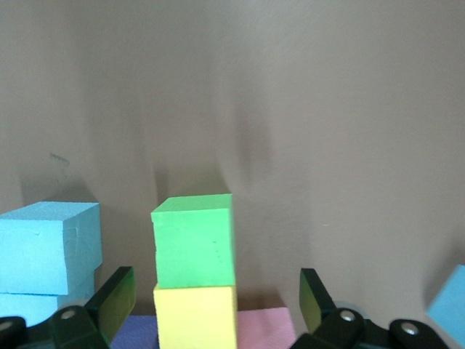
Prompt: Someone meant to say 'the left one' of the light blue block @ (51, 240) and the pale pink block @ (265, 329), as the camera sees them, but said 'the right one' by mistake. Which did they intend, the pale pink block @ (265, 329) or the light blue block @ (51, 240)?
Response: The light blue block.

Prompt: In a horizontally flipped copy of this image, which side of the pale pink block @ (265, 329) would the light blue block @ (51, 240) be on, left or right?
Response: Right.

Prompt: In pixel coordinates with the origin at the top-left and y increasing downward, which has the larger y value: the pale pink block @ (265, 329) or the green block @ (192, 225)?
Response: The pale pink block.

